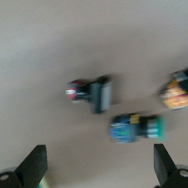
how far ahead of the gripper tips is the green button seen at (x=161, y=128) along its axis
No need to be exact. Answer: 10 cm
Robot, how far are your fingertips from the red-and-black button seen at (x=90, y=94)? No need to be exact. Answer: 12 cm
Where is the green button seen at (x=161, y=128) left-right relative to the gripper fingers, and how far? No need to be exact. Answer: 8 cm right
